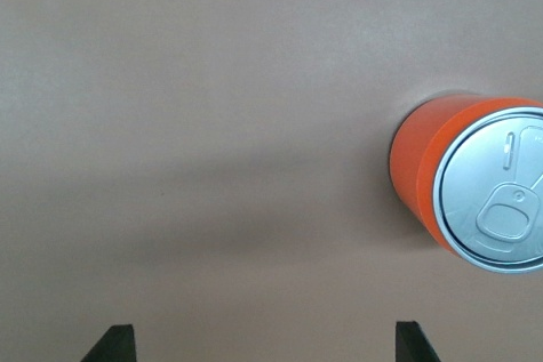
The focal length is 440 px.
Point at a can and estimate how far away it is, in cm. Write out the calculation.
Location: (502, 175)
Endpoints: (455, 252), (537, 102)
Size in pixels = √((537 - 455)² + (252 - 102)²) = 171 px
Real size ≈ 16.4 cm
Depth = focal length × real size / size in pixels = 440 × 16.4 / 171 = 42.2 cm
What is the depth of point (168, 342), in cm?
69.8
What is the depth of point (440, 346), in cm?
67.6
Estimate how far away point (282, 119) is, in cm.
62.1
